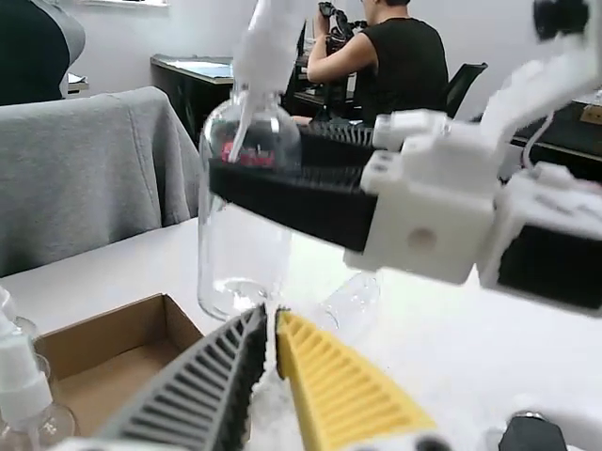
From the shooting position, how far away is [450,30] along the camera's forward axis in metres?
2.465

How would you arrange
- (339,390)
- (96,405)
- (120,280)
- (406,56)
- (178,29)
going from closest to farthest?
(339,390)
(96,405)
(120,280)
(406,56)
(178,29)

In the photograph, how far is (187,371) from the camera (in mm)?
97

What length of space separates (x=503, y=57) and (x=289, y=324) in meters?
2.615

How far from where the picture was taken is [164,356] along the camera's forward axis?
42.3cm

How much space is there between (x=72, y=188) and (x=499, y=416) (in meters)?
0.523

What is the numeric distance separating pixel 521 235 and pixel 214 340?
0.099 metres

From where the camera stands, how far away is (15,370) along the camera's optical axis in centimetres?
22.4

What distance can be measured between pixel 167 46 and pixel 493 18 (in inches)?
70.08

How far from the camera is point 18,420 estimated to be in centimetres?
22.9

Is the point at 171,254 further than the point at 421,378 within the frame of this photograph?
Yes

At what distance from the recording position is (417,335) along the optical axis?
465 mm

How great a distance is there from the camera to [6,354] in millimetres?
220

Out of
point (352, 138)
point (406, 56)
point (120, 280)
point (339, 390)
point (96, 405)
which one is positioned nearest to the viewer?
point (339, 390)

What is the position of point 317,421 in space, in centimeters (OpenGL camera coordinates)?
(0.3, -4.1, -8.9)

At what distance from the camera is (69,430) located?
0.244m

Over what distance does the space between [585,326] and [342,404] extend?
0.517 m

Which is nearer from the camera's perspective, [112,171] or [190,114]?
[112,171]

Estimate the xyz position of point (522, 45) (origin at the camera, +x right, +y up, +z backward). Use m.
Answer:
(1.152, 0.950, -2.228)

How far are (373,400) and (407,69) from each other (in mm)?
1468

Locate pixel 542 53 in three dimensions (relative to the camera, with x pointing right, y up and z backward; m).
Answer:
(1.227, 0.890, -2.175)

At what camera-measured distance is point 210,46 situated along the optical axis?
252.8 centimetres

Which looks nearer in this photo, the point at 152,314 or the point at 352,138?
the point at 352,138
